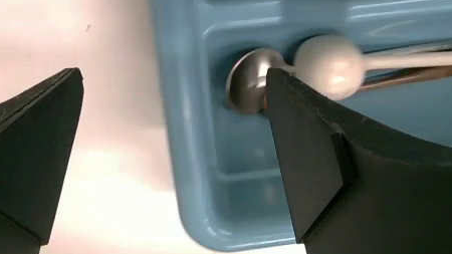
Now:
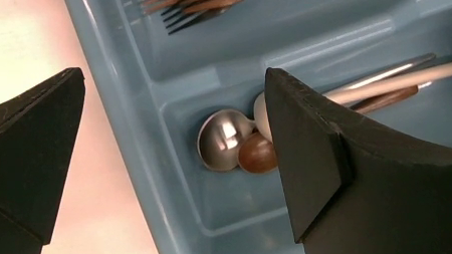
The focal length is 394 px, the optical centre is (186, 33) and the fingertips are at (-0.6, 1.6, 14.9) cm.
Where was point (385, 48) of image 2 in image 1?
[447, 20]
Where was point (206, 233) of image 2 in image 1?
[220, 177]
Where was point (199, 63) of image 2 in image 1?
out of view
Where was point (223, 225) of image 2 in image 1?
[238, 171]
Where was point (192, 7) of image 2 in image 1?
out of view
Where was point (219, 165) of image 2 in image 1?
[243, 105]
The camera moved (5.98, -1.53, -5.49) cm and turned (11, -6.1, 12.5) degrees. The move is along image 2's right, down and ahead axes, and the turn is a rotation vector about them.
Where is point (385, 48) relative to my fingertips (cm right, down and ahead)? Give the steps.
In image 1: (447, 20)
Lens distortion: small
Without the rotation = (447, 20) rotated by (-11, 6.1, -12.5) degrees = (510, 32)
Parallax in x = 510 - 385 = 125 px
Pixels from centre = 510 - 186 = 324 px
Depth = (focal length · move right - pixels from centre · move ahead) / parallax = (394 · 5.98 - 324 · (-5.49)) / 125 = (2356.12 - (-1778.76)) / 125 = 4134.88 / 125 = 33.1 cm
Right of the camera = (x - centre x) · depth / focal length = (385 - 186) · 33.1 / 394 = 16.7 cm
Down from the camera = (y - centre y) · depth / focal length = (48 - 33) · 33.1 / 394 = 1.3 cm
Offset = (right, down, depth) - fingertips = (16.7, 1.3, 33.1) - (-0.6, 1.6, 14.9) = (17.3, -0.3, 18.2) cm
Between the fingers? no
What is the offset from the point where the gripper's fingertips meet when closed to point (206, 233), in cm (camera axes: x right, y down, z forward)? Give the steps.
In image 1: (220, 177)
Lens distortion: small
Without the rotation = (220, 177) rotated by (-11, 6.1, -12.5) degrees = (311, 257)
Parallax in x = 311 - 206 = 105 px
Pixels from centre = 311 - 186 = 125 px
Depth = (focal length · move right - pixels from centre · move ahead) / parallax = (394 · 5.98 - 125 · (-5.49)) / 105 = (2356.12 - (-686.25)) / 105 = 3042.37 / 105 = 29.0 cm
Right of the camera = (x - centre x) · depth / focal length = (206 - 186) · 29.0 / 394 = 1.5 cm
Down from the camera = (y - centre y) · depth / focal length = (233 - 33) · 29.0 / 394 = 14.7 cm
Offset = (right, down, depth) - fingertips = (1.5, 14.7, 29.0) - (-0.6, 1.6, 14.9) = (2.1, 13.1, 14.1) cm
Between the fingers? no
